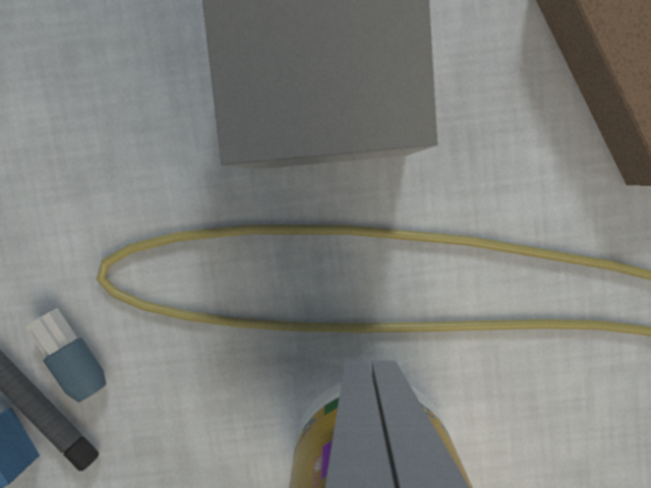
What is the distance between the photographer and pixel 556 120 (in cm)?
19.1

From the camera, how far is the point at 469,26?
0.187 metres

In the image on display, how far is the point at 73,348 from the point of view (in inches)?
7.69

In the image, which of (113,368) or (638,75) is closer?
(638,75)

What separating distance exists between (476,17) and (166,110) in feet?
0.411

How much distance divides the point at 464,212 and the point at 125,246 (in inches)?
5.40

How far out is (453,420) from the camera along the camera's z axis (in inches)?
8.20

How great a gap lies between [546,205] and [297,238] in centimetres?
10.1

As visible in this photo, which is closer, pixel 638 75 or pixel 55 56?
pixel 638 75

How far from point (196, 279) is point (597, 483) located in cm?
19.2

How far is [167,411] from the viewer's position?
0.210 meters

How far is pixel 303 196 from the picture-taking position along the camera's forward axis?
19.7 cm

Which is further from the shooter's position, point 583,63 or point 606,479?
point 606,479

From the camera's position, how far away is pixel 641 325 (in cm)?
19.9

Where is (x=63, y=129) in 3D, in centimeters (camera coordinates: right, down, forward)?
(-10.4, -4.6, 19.5)

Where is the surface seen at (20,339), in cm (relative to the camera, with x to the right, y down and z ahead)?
(-12.9, 4.0, 20.7)

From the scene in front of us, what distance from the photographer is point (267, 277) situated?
20.1 centimetres
